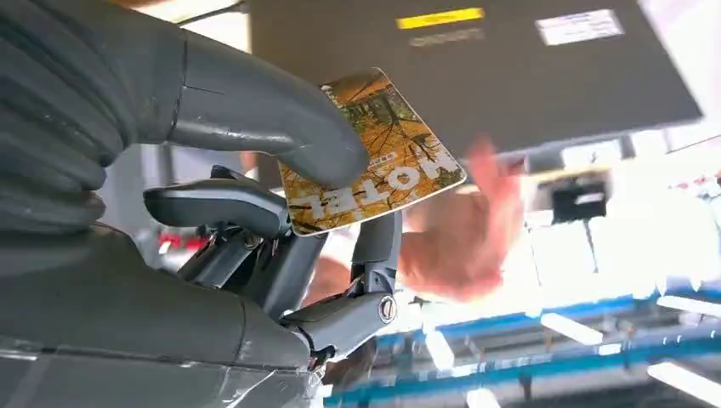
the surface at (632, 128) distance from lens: 28.9 cm
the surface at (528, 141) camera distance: 28.5 cm
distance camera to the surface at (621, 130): 28.9 cm
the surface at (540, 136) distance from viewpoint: 28.7 cm
